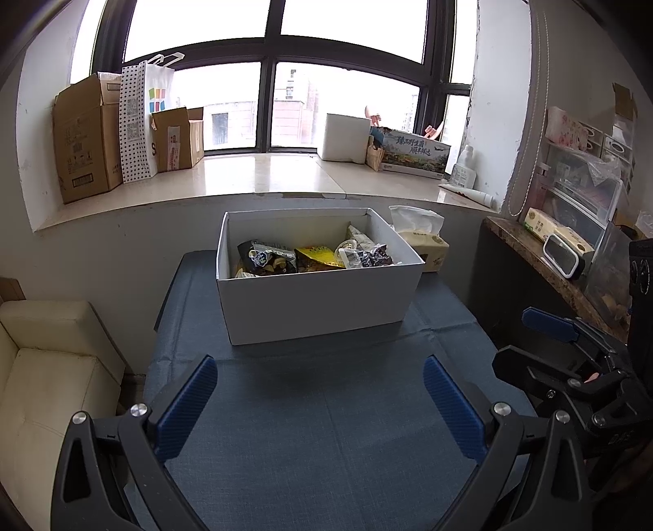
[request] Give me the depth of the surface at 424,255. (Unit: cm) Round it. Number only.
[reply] 51
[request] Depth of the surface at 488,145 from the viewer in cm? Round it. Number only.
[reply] 64
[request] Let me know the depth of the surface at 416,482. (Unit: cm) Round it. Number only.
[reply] 21
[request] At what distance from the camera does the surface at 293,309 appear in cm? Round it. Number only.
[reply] 33
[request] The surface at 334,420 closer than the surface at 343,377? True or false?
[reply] true
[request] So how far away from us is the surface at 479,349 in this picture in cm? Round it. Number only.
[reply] 37
